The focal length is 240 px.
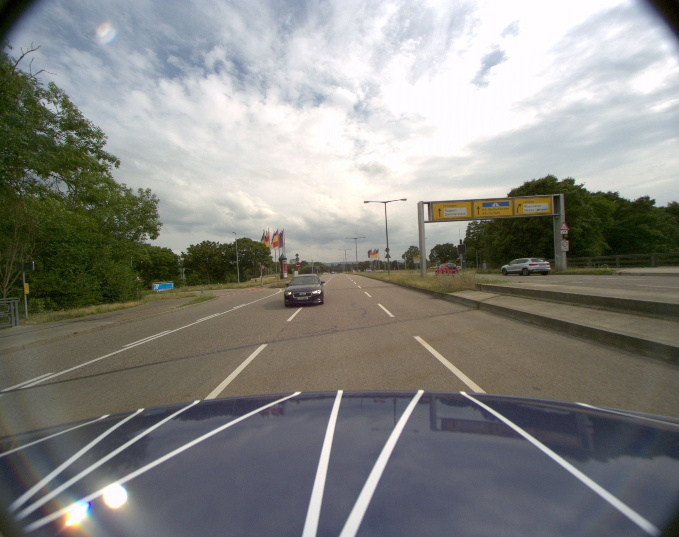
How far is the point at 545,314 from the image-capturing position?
6.62 m

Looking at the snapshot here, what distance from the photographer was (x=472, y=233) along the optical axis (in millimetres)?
55821

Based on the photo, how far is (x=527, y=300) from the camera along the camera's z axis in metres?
7.92

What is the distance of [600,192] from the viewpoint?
3871 cm

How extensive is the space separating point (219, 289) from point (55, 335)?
31645mm

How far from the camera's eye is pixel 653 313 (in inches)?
190

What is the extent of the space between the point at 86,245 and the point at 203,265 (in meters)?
52.7

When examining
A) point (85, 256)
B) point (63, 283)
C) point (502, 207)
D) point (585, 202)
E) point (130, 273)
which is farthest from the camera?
point (585, 202)

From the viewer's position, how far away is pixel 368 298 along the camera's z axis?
1448 cm

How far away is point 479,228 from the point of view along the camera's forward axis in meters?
53.0

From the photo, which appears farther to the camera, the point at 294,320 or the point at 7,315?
the point at 7,315

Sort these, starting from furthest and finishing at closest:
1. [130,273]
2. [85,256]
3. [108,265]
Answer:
[130,273] > [108,265] > [85,256]

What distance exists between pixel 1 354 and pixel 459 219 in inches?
985

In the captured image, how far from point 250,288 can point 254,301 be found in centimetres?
1949

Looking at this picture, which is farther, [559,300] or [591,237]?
[591,237]

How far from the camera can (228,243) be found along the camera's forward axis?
2598 inches

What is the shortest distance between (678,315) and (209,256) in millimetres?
70621

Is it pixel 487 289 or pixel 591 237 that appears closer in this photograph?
pixel 487 289

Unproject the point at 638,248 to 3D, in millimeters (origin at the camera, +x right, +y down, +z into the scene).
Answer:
(42900, -3267, 34321)

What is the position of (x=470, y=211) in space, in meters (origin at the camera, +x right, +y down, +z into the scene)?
(11.40, -5.25, 20.96)

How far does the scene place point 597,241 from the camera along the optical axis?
31128 millimetres

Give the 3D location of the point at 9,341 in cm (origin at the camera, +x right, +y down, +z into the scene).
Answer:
(-992, 211, 714)

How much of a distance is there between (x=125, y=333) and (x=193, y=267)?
195 feet
